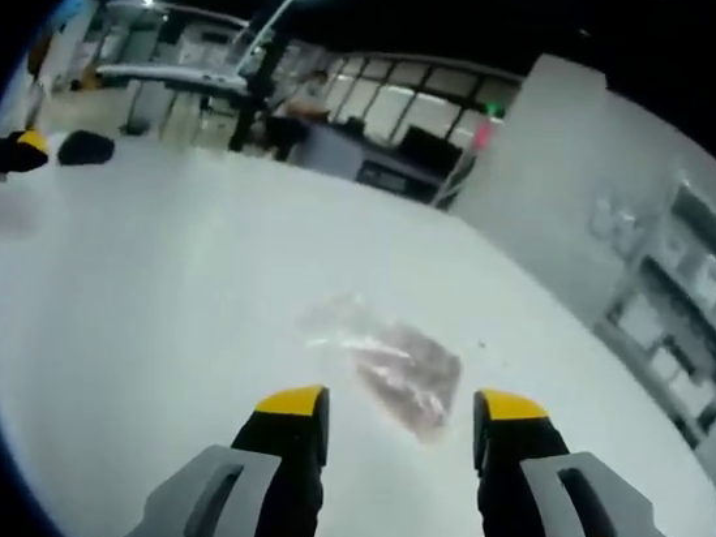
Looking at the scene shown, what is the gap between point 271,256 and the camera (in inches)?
10.12

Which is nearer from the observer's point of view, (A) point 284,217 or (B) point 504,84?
(A) point 284,217

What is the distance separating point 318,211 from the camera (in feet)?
1.33

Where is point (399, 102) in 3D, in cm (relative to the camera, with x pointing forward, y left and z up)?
(371.9, -58.0, 260.6)

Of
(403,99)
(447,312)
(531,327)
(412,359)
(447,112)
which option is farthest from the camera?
(403,99)

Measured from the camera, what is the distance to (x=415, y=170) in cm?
221.2

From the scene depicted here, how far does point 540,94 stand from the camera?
5.901 ft

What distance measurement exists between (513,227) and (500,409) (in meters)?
2.56

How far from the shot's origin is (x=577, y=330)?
1.794 ft

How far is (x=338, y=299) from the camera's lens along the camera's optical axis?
248 mm

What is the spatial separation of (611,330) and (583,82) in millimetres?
2263

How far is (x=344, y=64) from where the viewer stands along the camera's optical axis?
4.58 meters

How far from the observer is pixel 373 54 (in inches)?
158.05

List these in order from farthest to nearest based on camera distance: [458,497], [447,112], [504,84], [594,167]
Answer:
1. [447,112]
2. [504,84]
3. [594,167]
4. [458,497]

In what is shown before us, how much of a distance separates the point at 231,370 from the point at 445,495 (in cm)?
14.7

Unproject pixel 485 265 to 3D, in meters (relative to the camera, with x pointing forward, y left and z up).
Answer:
(0.601, -0.300, 0.007)

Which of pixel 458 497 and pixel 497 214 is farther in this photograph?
pixel 497 214

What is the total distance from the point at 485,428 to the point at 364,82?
5415mm

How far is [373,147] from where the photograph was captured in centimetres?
205.7

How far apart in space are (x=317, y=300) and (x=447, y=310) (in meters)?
0.17

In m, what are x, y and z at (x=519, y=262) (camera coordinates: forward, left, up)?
(2.180, -1.448, 0.049)

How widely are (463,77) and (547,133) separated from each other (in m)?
1.79

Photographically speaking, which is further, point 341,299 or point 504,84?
point 504,84
